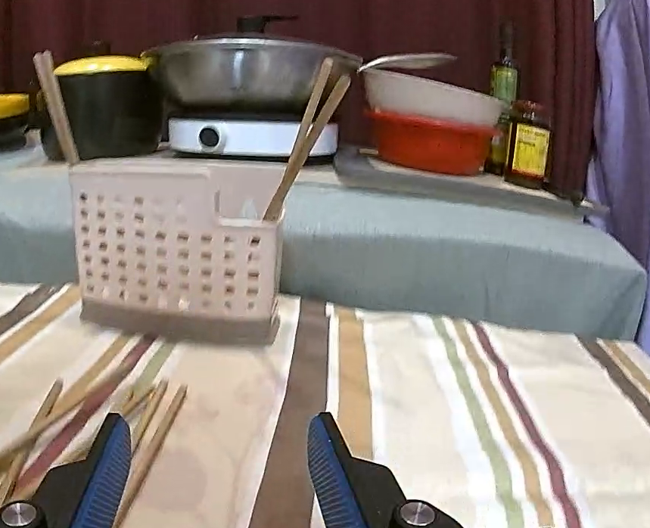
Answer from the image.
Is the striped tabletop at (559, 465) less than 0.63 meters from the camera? Yes
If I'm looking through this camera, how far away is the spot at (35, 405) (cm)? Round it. Around 26 centimeters
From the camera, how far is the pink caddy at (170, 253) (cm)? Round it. Around 36 centimeters
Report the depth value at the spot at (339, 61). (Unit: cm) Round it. Around 58 centimeters
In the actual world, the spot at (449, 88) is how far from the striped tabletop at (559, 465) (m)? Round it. Around 0.47 meters
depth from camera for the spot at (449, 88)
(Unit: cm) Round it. Around 57 centimeters
